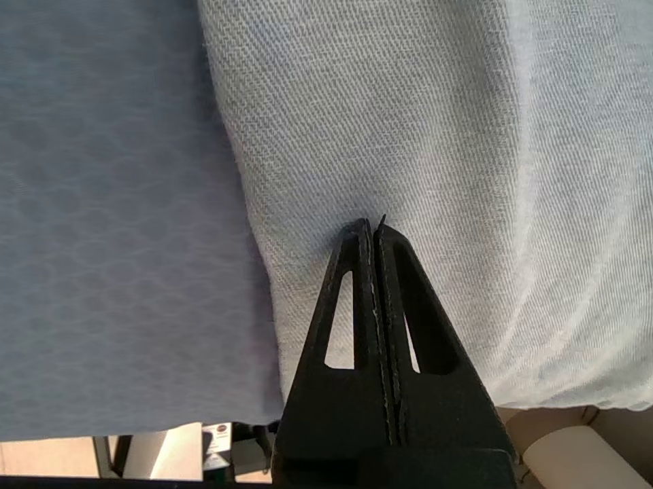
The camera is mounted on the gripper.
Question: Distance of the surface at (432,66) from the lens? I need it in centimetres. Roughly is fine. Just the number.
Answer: 10

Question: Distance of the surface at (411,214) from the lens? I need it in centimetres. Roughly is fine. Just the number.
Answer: 13

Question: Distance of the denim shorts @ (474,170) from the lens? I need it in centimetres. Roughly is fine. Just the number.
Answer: 12

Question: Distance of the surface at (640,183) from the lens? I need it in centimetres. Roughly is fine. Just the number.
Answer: 16

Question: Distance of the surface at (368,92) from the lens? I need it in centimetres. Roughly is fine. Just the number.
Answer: 10

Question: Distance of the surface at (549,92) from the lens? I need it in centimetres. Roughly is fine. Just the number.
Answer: 12

